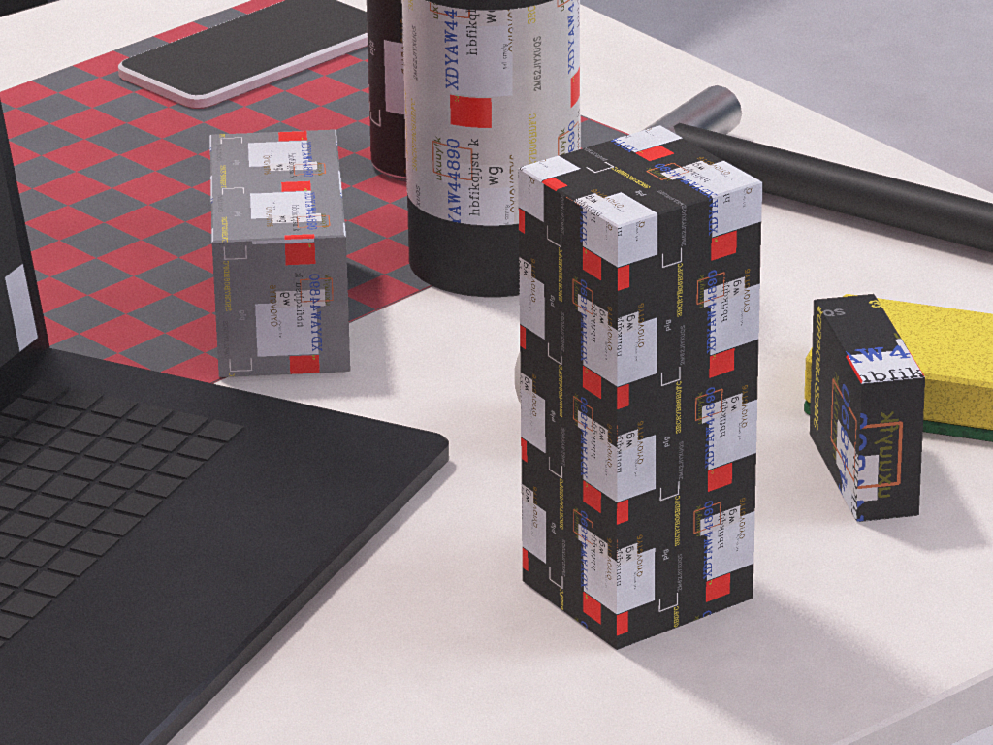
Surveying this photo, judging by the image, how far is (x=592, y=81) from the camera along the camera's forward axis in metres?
2.177

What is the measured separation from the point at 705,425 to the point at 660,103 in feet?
1.836

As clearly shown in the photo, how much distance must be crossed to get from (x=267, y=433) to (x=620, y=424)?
253mm

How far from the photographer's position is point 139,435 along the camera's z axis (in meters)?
1.784

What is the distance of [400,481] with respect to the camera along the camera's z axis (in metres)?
1.745

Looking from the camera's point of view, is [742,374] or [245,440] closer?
[742,374]

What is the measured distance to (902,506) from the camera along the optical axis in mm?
1733

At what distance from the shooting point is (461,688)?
1.614m

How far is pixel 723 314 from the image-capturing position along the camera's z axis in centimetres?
159.8

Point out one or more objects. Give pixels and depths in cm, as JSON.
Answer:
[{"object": "hammer", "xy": [829, 178], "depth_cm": 200.4}]

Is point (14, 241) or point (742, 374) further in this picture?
point (14, 241)

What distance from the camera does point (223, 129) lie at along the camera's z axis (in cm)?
212.2

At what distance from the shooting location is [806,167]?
79.23 inches

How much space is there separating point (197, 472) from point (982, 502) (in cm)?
35.7

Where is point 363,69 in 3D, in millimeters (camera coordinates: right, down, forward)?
(-76, -173, 2194)

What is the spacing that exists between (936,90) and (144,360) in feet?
6.524

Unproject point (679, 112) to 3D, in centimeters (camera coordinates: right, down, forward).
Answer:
(9.8, -14.0, 207.0)

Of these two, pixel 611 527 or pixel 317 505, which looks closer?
pixel 611 527
